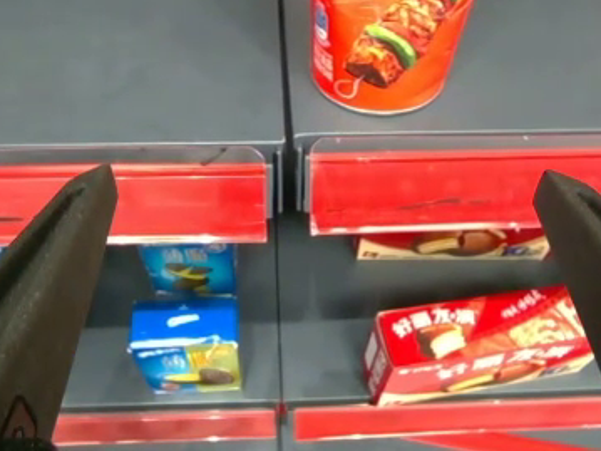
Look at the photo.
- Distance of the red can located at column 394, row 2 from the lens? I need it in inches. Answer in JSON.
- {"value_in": 7.9}
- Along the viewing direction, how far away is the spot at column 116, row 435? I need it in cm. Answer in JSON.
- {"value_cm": 53.8}
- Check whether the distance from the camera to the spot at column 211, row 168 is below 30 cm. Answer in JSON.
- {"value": true}
